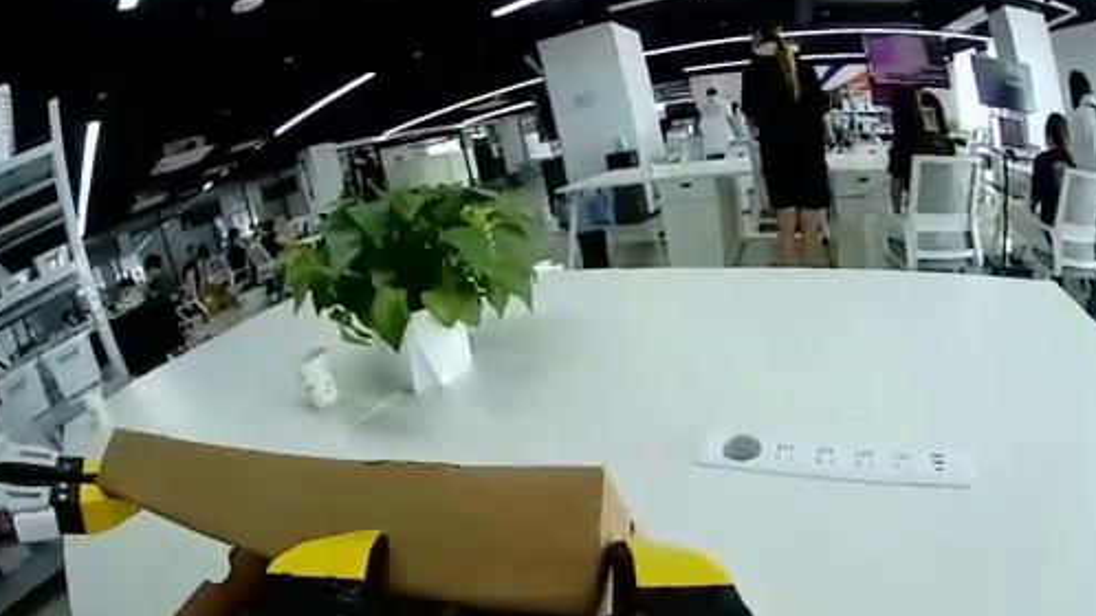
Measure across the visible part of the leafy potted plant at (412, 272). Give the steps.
True size ≈ 28.2 cm
Edge pixels: (361, 344), (474, 189)
Apparent size = √((474 - 361)² + (344 - 189)²) = 192 px
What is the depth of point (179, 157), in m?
4.678
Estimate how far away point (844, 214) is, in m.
2.152
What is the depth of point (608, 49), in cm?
470.4
